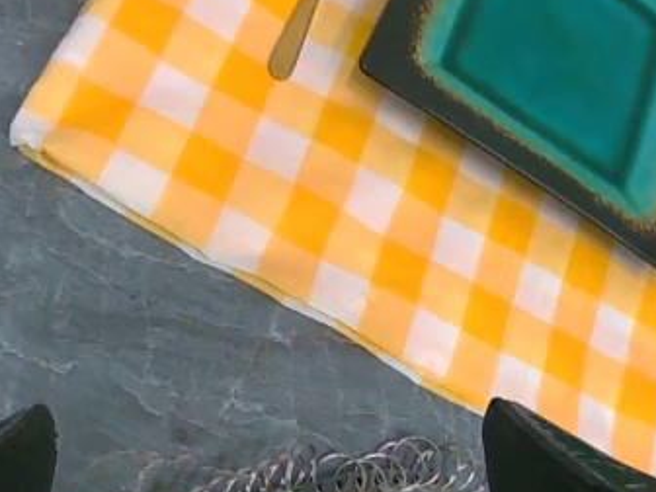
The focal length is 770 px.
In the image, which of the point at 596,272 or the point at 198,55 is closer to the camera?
the point at 198,55

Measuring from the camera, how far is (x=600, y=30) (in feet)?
1.479

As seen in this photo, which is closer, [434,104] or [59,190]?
[59,190]

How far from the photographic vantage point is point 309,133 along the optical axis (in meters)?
0.362

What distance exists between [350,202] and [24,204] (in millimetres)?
144

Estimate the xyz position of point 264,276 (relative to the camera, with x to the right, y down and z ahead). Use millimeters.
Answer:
(-28, 13, 331)

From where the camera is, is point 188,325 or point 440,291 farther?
point 440,291

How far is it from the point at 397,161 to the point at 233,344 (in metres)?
0.123

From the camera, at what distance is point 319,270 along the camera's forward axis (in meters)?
0.342

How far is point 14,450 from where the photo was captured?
11.8 centimetres

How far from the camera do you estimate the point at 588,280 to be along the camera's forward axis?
15.99 inches

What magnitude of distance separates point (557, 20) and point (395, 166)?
14.0 cm

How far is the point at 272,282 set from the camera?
0.332 metres

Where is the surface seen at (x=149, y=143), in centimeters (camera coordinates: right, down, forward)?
(-7.6, -4.3, 32.5)

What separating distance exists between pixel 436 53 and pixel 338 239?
0.358 ft

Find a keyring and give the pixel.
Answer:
[356, 479]

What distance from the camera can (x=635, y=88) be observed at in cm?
45.0

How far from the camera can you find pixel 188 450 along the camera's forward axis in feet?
0.990
